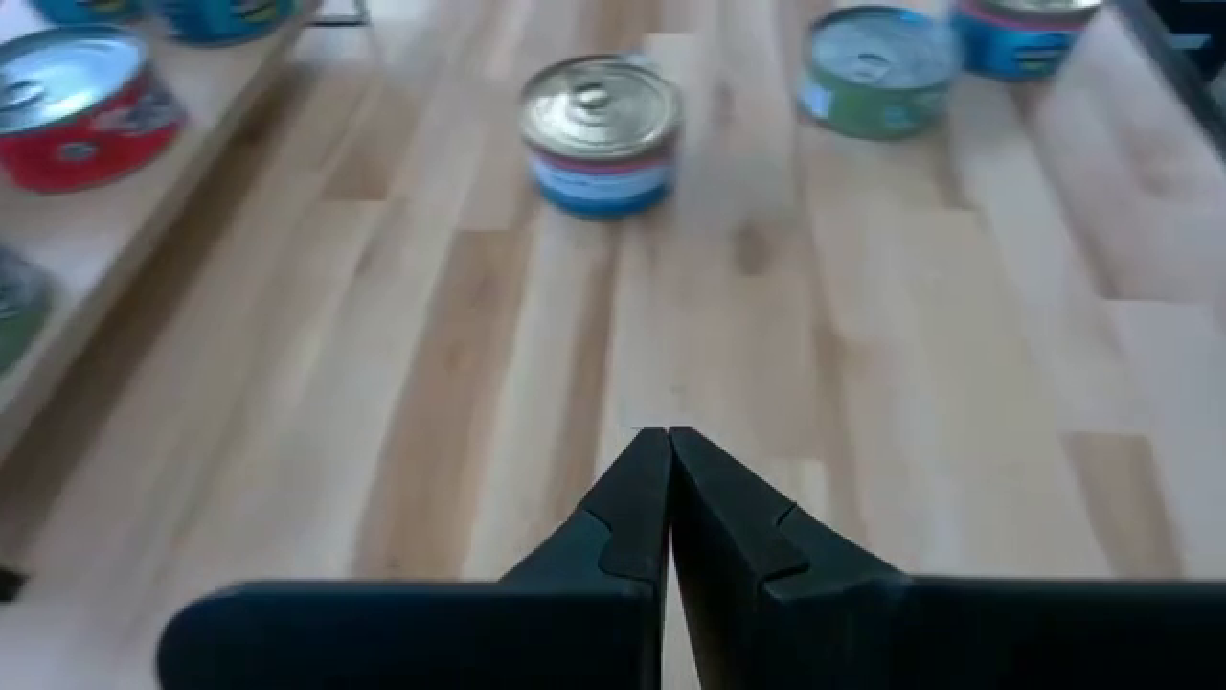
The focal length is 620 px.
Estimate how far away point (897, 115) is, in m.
0.335
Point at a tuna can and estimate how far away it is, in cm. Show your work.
Pixel: (602, 106)
Opposite edges: (601, 56), (601, 217)
Size in the image = 217 - 56 = 161 px
True size: about 8.1 cm
Depth = focal length * true size / size in the image = 620 * 8.1 / 161 = 31.2 cm
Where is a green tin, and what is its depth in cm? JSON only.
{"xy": [35, 290], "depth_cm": 23.5}
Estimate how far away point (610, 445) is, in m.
0.248
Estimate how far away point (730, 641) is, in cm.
7.0
